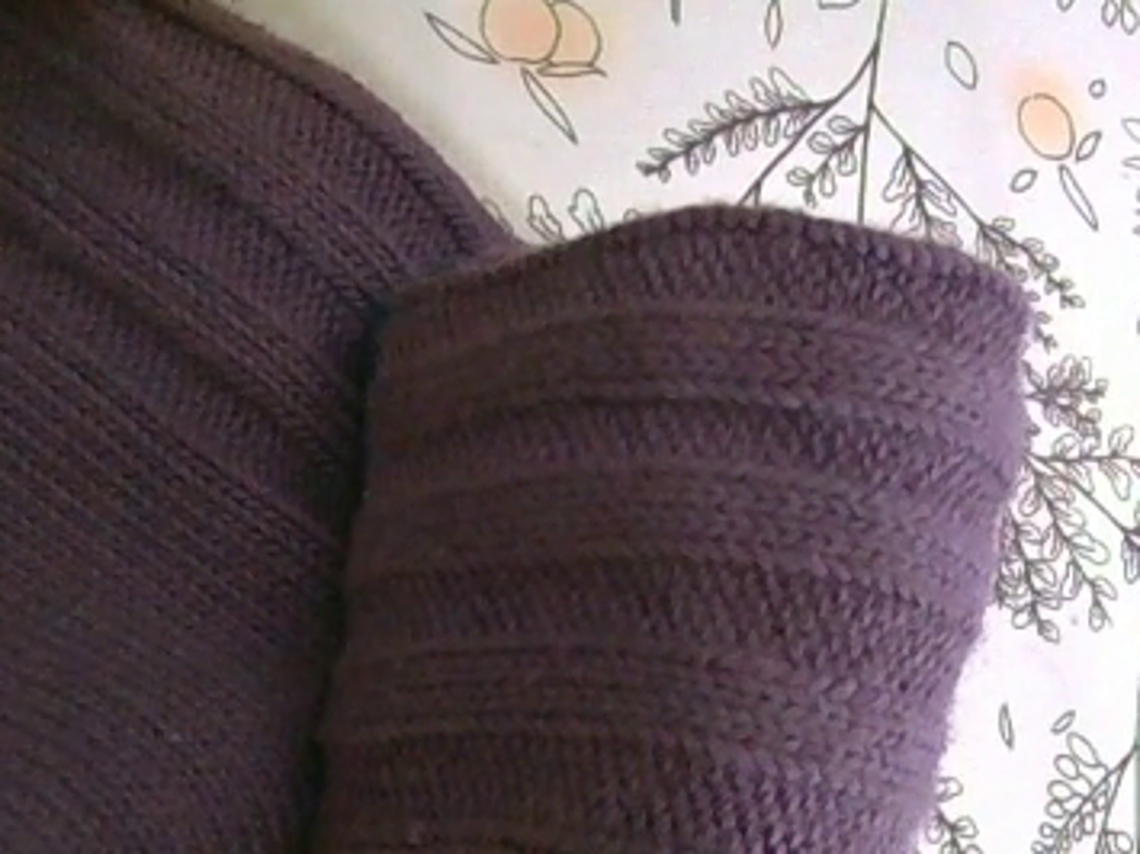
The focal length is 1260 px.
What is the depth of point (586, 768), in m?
0.07
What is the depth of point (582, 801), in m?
0.07
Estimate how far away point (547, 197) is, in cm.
13.1
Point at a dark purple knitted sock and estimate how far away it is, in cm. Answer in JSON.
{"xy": [692, 457], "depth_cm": 7.5}
